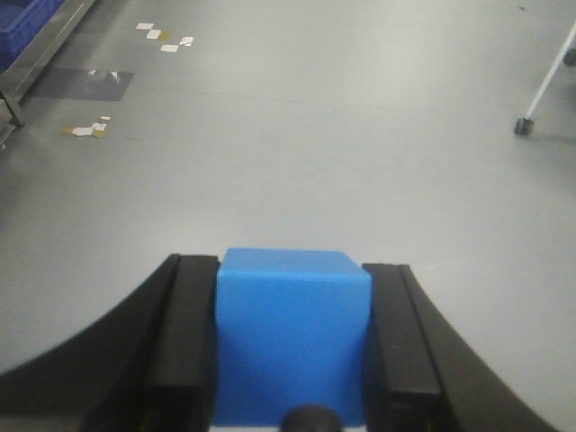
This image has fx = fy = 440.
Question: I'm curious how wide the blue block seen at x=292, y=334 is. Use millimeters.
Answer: Best guess: 31 mm.

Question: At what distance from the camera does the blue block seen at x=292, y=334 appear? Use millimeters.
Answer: Around 94 mm.

